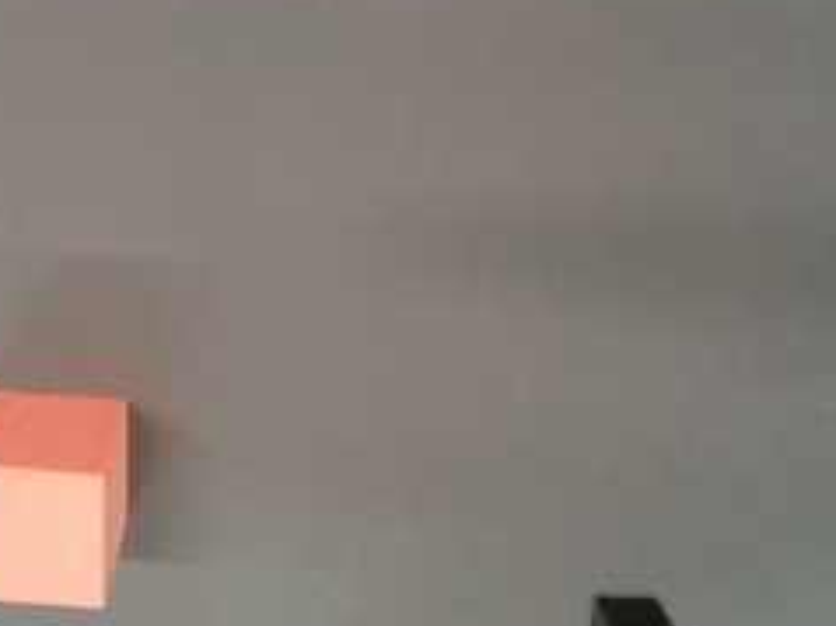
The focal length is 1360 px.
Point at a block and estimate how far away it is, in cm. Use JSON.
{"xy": [40, 473], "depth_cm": 52.6}
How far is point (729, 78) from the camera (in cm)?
52.3
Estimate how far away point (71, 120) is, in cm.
53.7
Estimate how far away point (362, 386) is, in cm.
57.1
